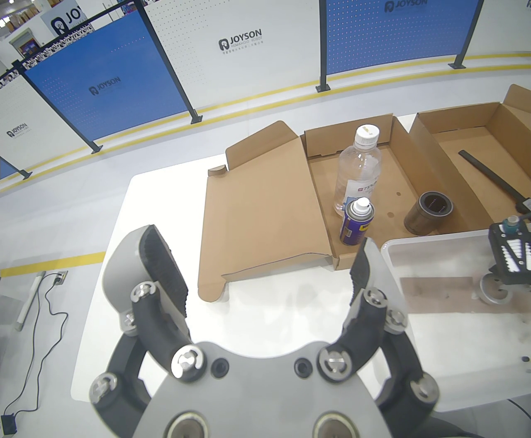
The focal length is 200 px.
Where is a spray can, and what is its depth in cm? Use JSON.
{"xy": [357, 221], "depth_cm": 30.7}
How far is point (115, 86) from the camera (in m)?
1.996
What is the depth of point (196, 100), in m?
2.206
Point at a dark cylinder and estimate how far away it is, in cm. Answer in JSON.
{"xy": [429, 211], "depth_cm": 30.8}
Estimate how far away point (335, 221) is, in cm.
41.2
